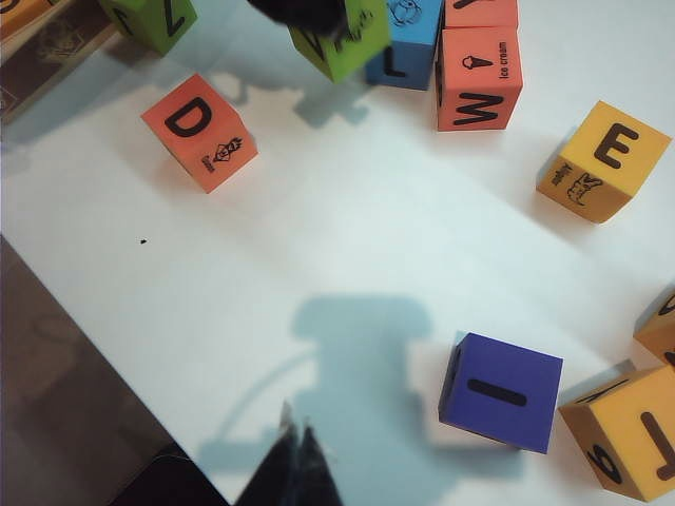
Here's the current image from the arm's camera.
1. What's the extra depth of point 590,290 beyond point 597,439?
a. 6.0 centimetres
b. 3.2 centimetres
a
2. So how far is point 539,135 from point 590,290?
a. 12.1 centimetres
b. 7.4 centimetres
a
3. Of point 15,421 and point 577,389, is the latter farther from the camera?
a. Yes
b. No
b
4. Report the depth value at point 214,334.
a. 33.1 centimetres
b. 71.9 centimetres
a
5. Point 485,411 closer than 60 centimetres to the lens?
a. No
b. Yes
b
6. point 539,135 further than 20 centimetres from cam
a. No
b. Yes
b
